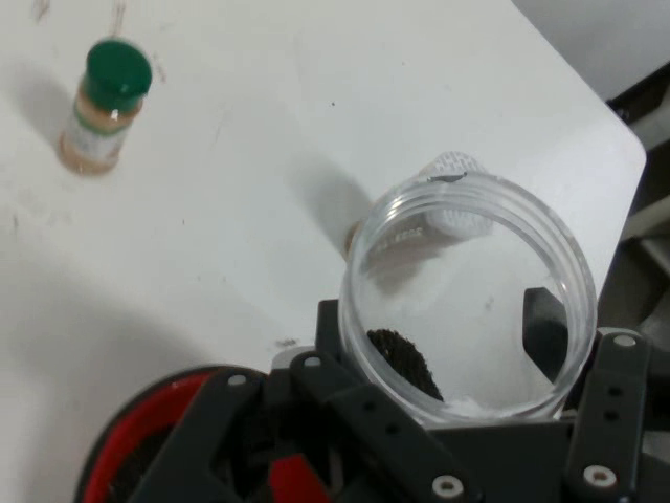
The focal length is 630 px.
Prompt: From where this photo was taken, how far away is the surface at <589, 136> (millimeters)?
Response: 781 mm from the camera.

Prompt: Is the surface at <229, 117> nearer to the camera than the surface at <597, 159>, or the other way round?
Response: The nearer one is the surface at <229, 117>.

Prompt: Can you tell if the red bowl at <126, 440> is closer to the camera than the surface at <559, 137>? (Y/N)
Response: Y

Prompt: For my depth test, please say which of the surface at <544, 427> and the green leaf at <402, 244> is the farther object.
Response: This image doesn't seem to have a green leaf in it.

